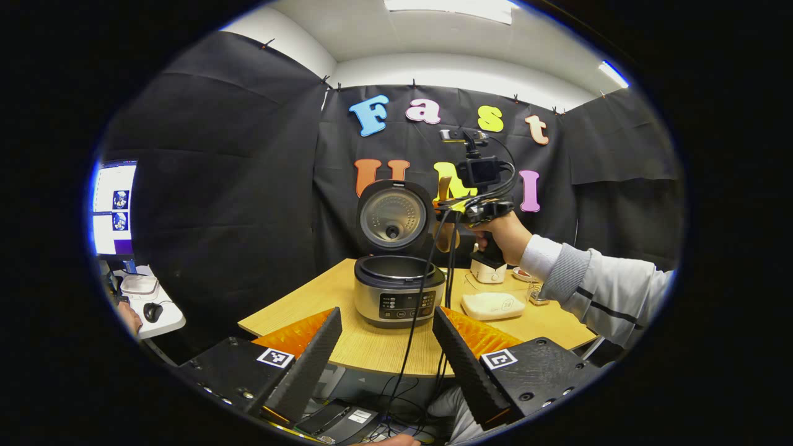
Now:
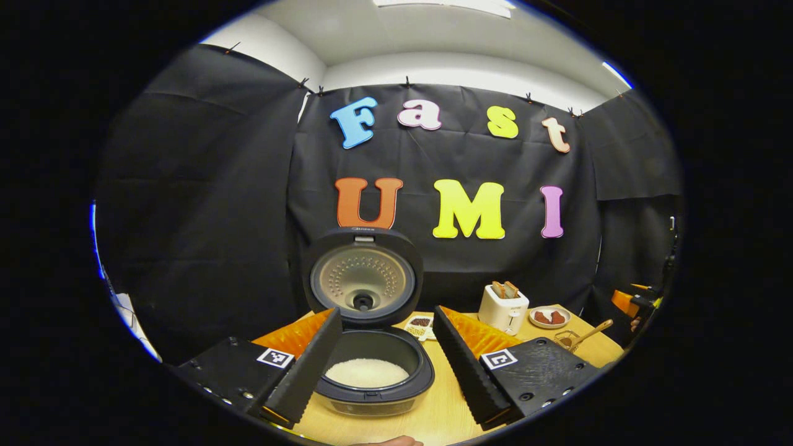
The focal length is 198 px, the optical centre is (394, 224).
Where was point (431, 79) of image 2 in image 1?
[433, 81]
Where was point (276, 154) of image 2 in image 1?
[305, 138]
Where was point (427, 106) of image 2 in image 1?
[429, 104]
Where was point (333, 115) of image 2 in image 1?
[352, 108]
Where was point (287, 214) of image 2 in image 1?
[313, 187]
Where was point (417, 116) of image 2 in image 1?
[421, 113]
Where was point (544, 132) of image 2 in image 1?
[526, 127]
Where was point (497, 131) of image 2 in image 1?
[485, 125]
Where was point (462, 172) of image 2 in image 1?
[456, 157]
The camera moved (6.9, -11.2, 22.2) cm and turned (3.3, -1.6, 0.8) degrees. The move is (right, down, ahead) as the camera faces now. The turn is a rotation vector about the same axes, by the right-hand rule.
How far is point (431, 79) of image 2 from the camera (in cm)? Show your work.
Match in image 1: (433, 81)
Lens distortion: too large to triangulate
Depth by eye ≈ 83.6 cm
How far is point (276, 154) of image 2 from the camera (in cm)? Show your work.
Match in image 1: (305, 138)
Lens distortion: too large to triangulate
Depth by eye ≈ 75.4 cm
